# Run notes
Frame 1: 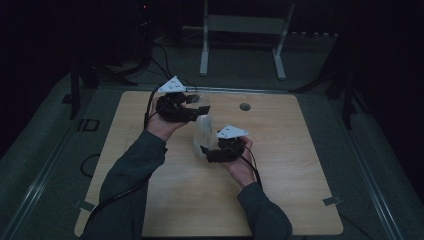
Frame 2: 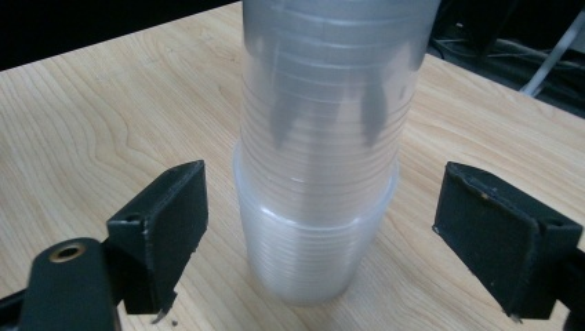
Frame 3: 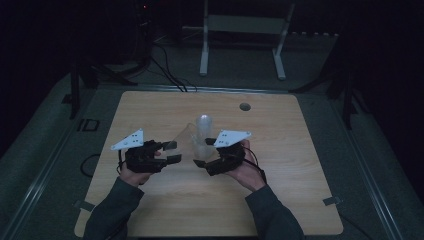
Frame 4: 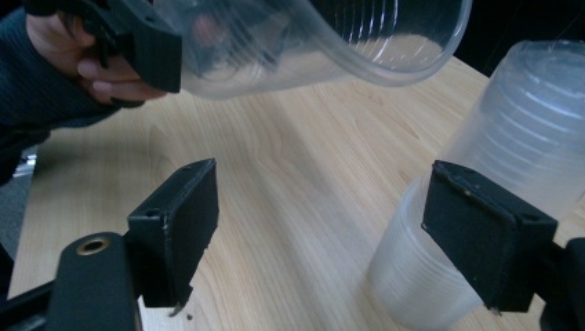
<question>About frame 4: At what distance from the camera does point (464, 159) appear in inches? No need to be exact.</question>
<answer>5 inches.</answer>
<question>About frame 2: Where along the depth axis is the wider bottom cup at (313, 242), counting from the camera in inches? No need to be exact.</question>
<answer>Approximately 5 inches.</answer>
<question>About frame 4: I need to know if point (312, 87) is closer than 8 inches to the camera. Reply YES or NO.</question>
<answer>NO</answer>
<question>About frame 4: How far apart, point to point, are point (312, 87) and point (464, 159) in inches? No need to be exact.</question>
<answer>Around 12 inches, point to point.</answer>
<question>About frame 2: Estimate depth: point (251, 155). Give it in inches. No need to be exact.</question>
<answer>Depth: 4 inches.</answer>
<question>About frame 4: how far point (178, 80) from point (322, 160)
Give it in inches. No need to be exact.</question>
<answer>roughly 9 inches</answer>
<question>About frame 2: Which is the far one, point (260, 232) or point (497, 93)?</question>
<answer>Point (497, 93) lies farther out.</answer>
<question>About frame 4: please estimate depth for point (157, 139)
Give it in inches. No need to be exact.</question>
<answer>I'd estimate 13 inches.</answer>
